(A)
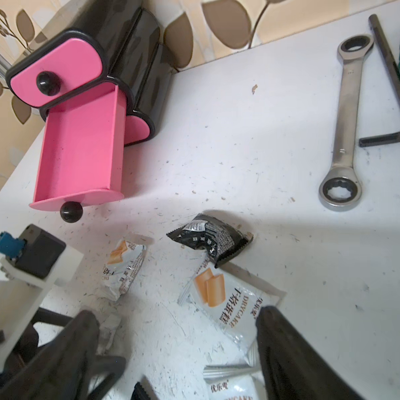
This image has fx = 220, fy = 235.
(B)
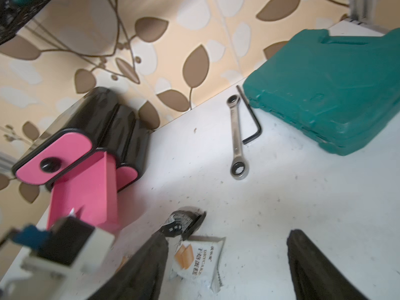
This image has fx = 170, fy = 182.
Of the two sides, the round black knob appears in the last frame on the left.
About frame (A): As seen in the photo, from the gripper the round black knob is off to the left.
